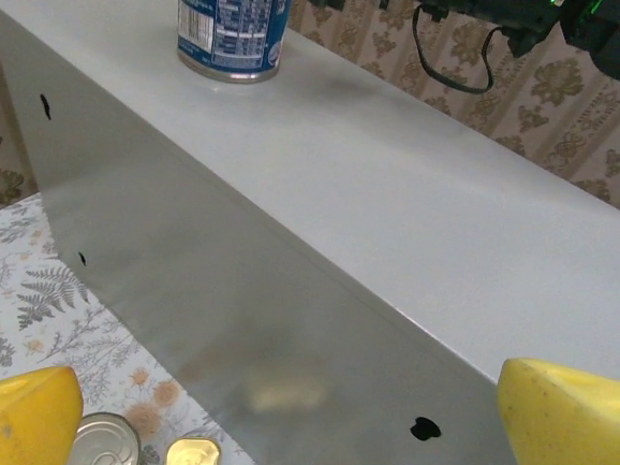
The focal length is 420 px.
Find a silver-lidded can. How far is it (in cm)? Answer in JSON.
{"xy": [232, 12], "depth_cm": 27.6}
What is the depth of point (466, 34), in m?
0.662
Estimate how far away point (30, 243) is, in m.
0.595
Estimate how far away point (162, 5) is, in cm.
38.9
